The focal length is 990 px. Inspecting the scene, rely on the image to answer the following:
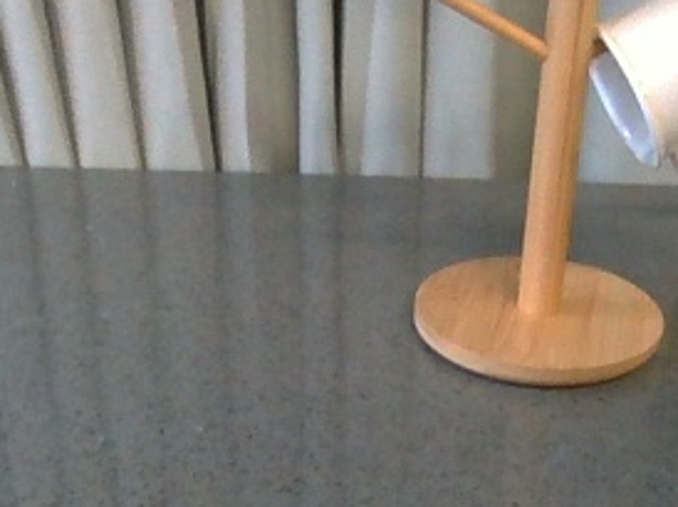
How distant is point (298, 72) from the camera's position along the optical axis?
715mm

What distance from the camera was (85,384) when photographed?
0.463 m

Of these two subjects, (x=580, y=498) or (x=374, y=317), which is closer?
(x=580, y=498)

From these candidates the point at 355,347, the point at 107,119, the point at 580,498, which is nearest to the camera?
the point at 580,498

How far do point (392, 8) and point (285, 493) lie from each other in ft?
1.275

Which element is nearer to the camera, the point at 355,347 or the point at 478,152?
the point at 355,347

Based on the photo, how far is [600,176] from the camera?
74.6 cm

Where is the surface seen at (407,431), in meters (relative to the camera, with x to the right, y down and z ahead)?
(0.030, 0.078, 0.426)

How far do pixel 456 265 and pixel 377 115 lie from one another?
0.192 m

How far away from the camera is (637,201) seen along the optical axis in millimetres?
709

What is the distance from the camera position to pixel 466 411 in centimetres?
44.2

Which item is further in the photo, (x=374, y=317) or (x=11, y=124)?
(x=11, y=124)

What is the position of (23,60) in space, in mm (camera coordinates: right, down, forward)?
(-215, -130, 705)

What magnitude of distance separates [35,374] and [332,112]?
1.061 feet

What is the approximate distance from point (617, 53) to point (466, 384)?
0.163 meters

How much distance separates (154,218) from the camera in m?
0.663

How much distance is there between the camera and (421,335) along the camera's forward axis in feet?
1.625

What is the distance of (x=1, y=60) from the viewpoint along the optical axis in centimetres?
72.0

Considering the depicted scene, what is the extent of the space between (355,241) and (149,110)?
192mm

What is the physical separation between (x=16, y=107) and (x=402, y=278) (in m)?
0.332

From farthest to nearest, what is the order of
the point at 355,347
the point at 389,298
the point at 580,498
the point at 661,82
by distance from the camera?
the point at 389,298
the point at 355,347
the point at 661,82
the point at 580,498

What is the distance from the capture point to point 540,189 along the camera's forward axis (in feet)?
1.562

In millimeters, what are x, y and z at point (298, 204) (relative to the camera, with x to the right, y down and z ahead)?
(-28, -33, 692)
